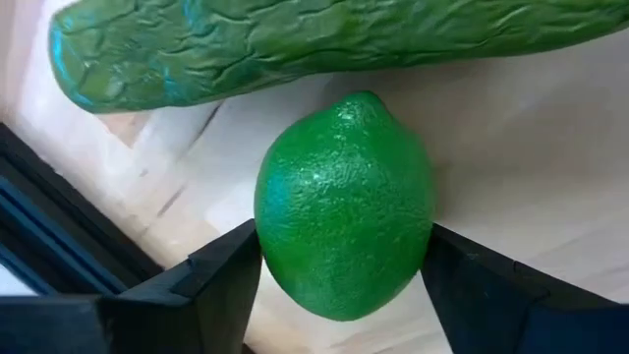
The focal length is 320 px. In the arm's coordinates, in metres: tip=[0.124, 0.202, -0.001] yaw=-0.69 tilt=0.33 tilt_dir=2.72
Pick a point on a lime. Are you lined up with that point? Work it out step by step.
Lime: at (343, 201)
Where the gripper would land: (346, 235)
Error right in the picture ≈ 0.004 m
Error up in the picture ≈ 0.027 m
Picture right, in the arm's axes = (cos(yaw), sin(yaw)) = (cos(-0.69), sin(-0.69)) = (0.771, -0.637)
Picture up, in the arm's axes = (-sin(yaw), cos(yaw)) = (0.637, 0.771)
Move = error right · picture right + error up · picture up = 0.004 · (0.771, -0.637) + 0.027 · (0.637, 0.771) = (0.020, 0.018) m
New position = tip + move = (0.124, 0.202) + (0.020, 0.018) = (0.144, 0.220) m
Length of the move = √(0.020² + 0.018²) = 0.027 m
Lined up (within 0.02 m)? 0.027 ≥ 0.02, so no
